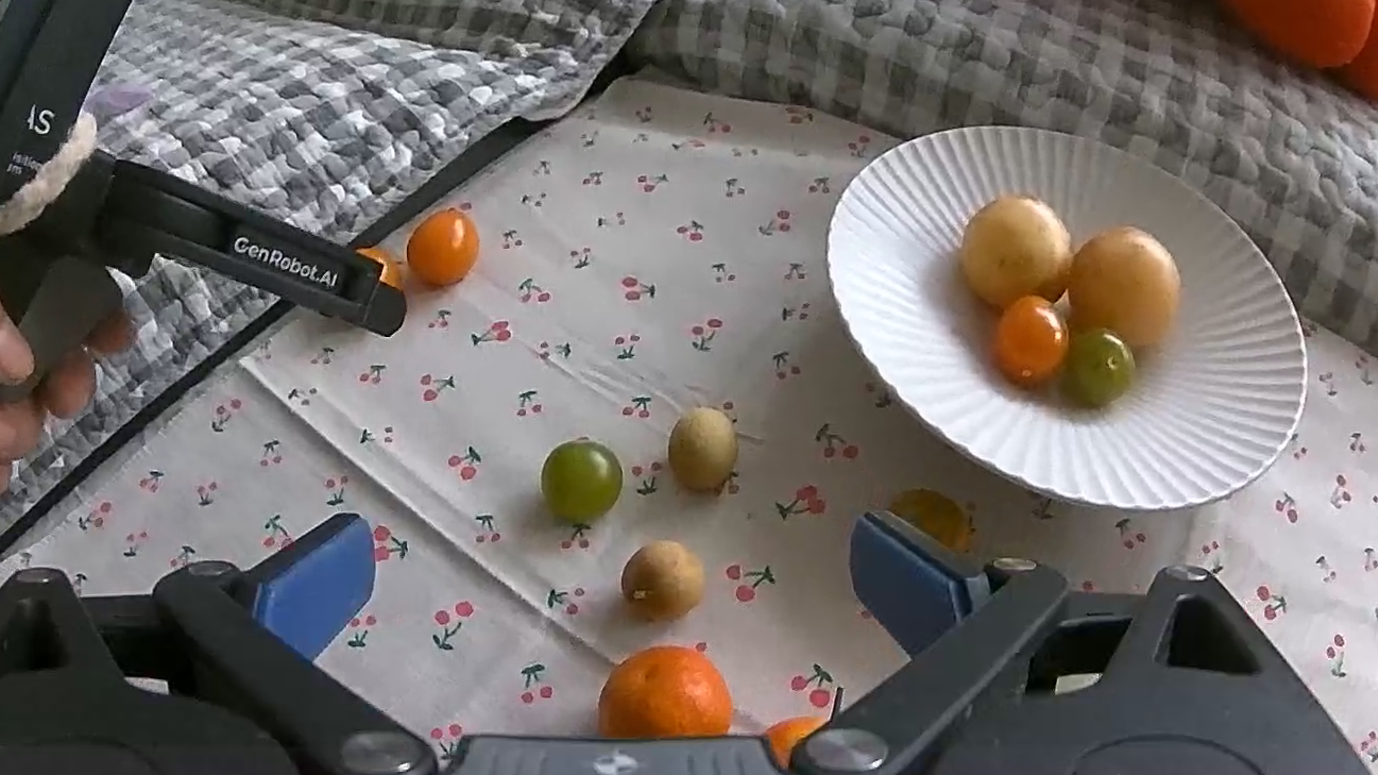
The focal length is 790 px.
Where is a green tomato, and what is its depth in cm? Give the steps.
Pixel: (579, 471)
Opposite edges: (582, 439), (582, 522)
Apparent span = 522 - 439 = 83 px
Physical span ≈ 2.9 cm
Depth = focal length · physical span / apparent span = 790 · 2.9 / 83 = 27.6 cm
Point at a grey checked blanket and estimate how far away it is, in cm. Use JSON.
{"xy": [892, 30], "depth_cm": 38.7}
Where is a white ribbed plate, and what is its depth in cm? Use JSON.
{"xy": [1211, 409], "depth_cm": 23.5}
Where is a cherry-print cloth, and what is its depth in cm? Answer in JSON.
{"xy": [650, 274], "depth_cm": 35.7}
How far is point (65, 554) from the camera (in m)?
0.276
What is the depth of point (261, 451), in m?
0.309
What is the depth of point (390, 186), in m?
0.375
